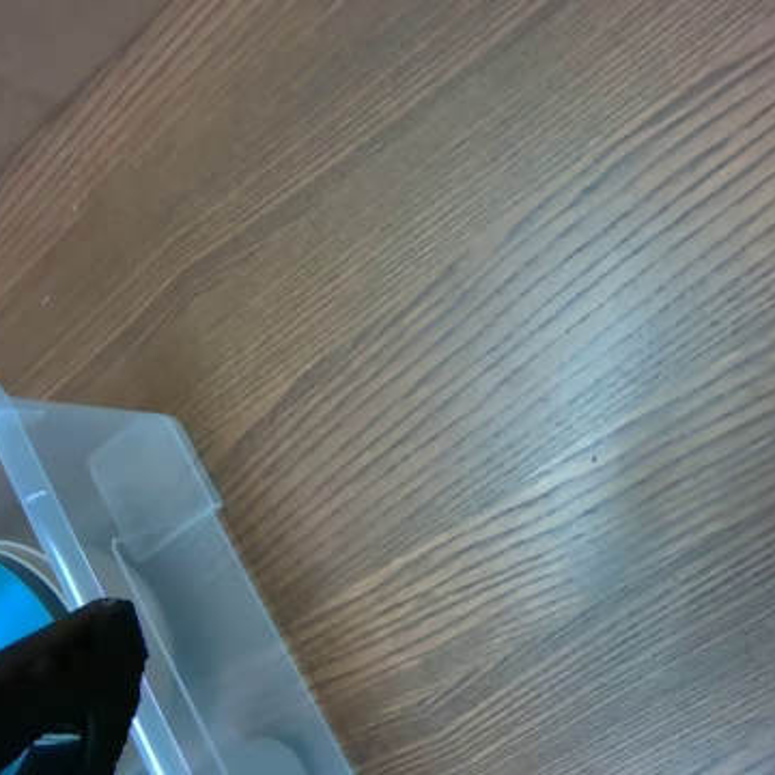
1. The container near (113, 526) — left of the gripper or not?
yes
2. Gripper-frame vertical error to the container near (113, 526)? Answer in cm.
down: 18.3 centimeters
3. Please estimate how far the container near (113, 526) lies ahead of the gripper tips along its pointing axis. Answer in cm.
approx. 27.6 centimeters
